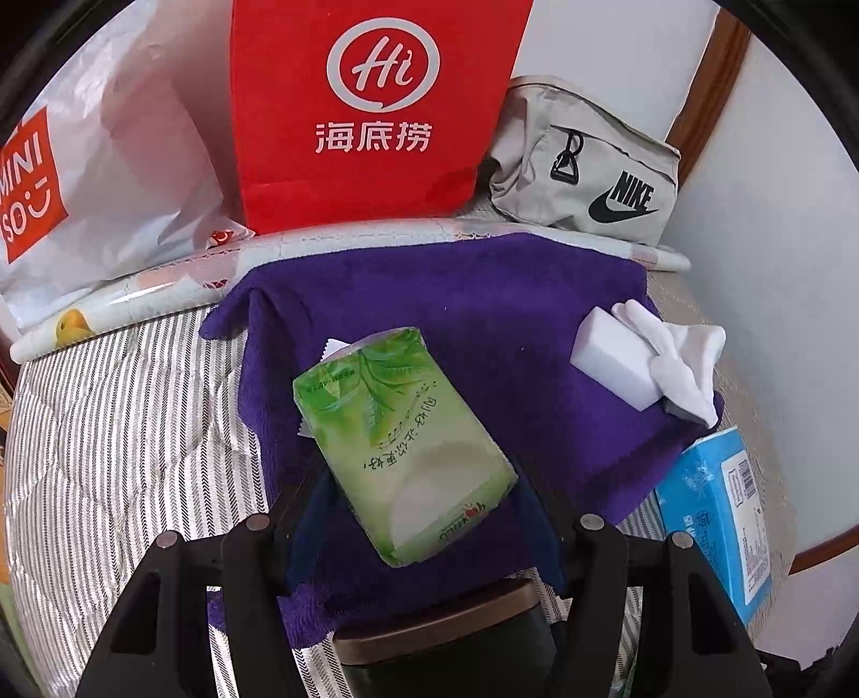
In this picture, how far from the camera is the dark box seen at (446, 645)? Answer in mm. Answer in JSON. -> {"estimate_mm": 84}
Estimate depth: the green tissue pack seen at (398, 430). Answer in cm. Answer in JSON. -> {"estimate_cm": 10.5}
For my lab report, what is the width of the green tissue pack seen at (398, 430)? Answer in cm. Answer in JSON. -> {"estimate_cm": 5.0}
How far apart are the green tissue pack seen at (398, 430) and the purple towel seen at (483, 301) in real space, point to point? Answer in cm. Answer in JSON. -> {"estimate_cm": 17.4}
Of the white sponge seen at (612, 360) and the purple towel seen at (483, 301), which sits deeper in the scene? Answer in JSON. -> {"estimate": "purple towel"}
